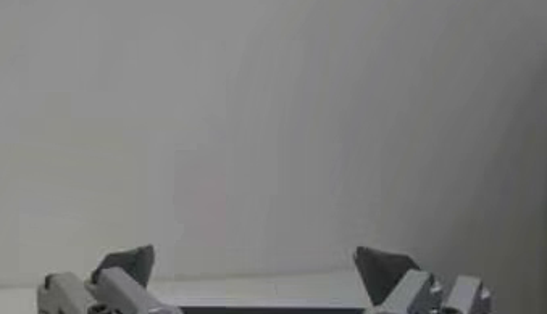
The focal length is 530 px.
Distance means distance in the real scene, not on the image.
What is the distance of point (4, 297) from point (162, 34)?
1.164ft

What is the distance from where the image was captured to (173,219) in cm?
64.0

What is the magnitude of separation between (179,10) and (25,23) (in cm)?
18.7

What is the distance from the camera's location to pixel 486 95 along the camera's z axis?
2.231 feet

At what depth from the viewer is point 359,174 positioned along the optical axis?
66.7 centimetres

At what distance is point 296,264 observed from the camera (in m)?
0.67

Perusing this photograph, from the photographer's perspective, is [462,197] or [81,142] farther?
[462,197]

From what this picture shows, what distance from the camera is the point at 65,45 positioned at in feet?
2.00

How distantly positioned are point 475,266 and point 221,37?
1.409 ft

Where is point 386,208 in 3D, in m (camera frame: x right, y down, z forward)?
(0.139, 0.063, 0.675)

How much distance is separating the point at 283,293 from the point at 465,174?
11.03 inches

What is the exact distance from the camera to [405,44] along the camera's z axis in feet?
2.17

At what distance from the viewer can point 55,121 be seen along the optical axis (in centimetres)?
61.5

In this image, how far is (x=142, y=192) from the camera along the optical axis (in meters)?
0.63

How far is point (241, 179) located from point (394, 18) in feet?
0.90

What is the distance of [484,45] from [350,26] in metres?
0.17

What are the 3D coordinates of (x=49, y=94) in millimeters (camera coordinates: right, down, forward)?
(-270, -75, 612)

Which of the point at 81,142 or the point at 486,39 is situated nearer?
the point at 81,142

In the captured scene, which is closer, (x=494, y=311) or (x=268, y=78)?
(x=268, y=78)

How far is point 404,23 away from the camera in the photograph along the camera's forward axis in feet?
2.16

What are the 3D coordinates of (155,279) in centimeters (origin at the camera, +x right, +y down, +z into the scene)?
(-14.4, 14.8, 63.9)
